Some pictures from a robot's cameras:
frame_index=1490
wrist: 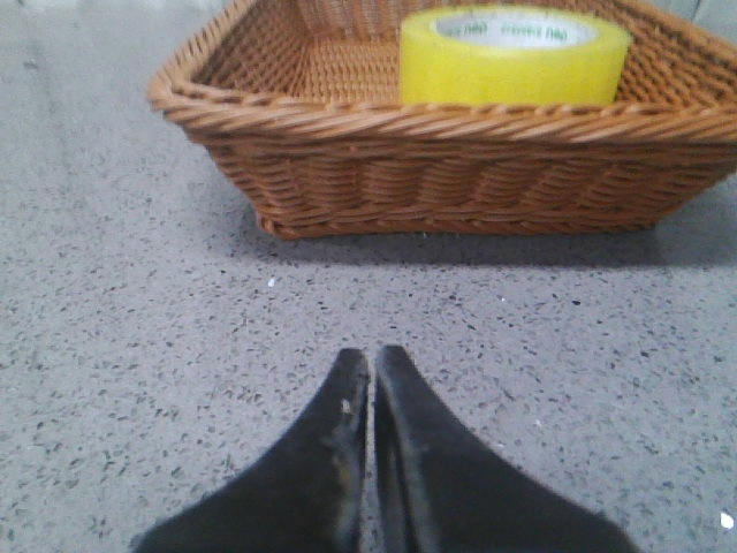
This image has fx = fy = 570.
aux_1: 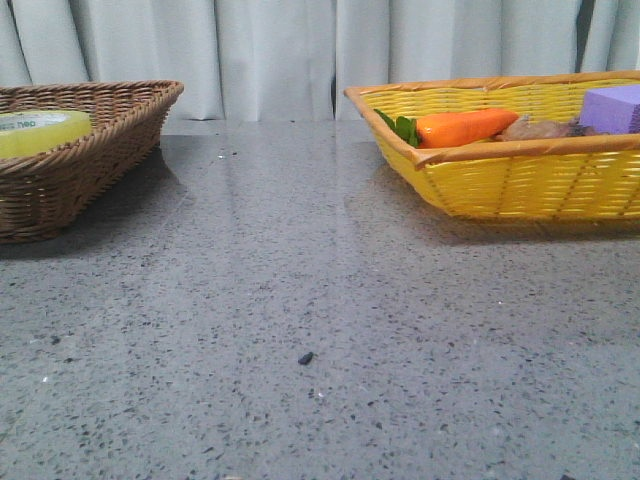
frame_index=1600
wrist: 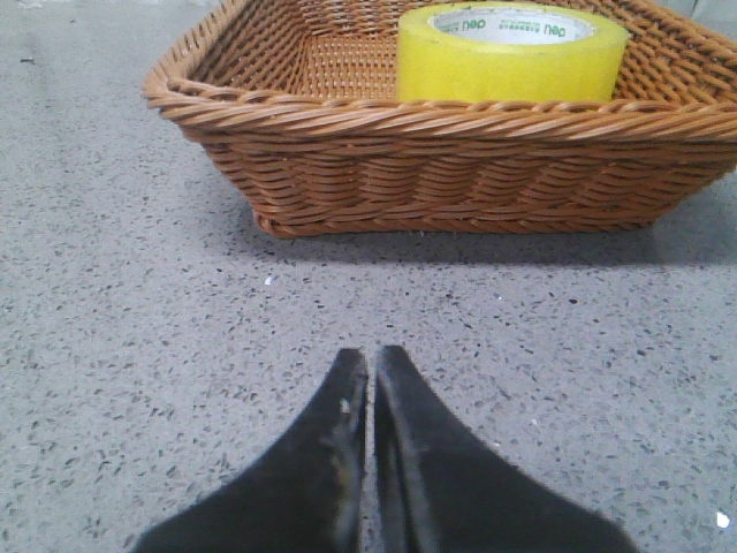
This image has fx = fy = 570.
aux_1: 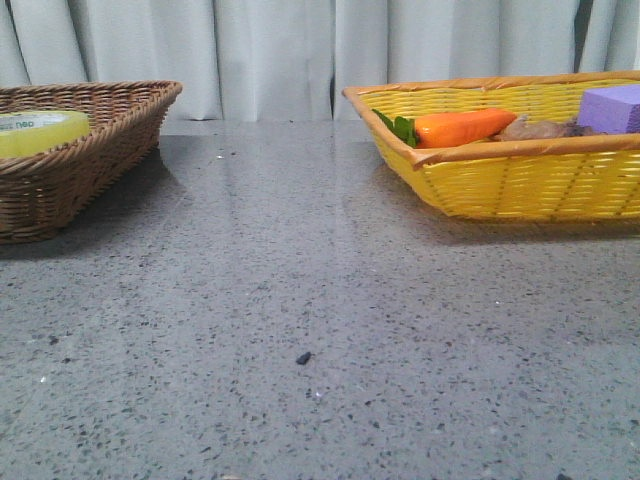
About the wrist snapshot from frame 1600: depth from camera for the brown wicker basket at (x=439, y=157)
20 centimetres

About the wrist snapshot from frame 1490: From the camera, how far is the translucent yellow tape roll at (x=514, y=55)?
24 centimetres

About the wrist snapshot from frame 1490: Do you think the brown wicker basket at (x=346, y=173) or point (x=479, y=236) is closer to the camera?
the brown wicker basket at (x=346, y=173)

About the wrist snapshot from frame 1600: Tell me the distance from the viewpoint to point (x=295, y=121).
18 centimetres

